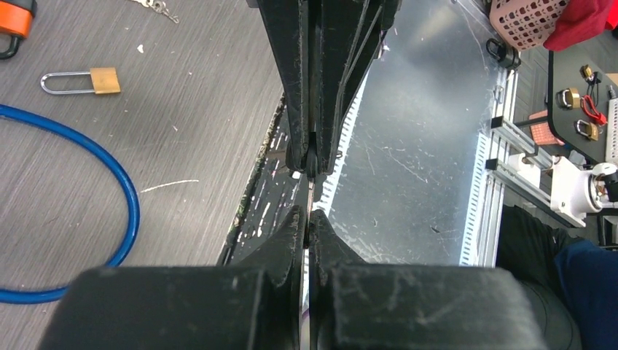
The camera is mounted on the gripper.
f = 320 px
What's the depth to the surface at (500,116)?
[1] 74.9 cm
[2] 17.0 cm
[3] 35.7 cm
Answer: [1] 74.9 cm
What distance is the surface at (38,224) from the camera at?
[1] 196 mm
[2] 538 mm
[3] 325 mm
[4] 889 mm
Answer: [3] 325 mm
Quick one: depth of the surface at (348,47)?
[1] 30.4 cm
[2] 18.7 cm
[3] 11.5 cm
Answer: [3] 11.5 cm
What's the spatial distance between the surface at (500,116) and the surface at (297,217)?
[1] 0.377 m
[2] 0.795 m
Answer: [2] 0.795 m
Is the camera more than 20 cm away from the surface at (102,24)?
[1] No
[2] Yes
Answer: [2] Yes
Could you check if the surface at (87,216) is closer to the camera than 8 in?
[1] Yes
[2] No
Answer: [2] No
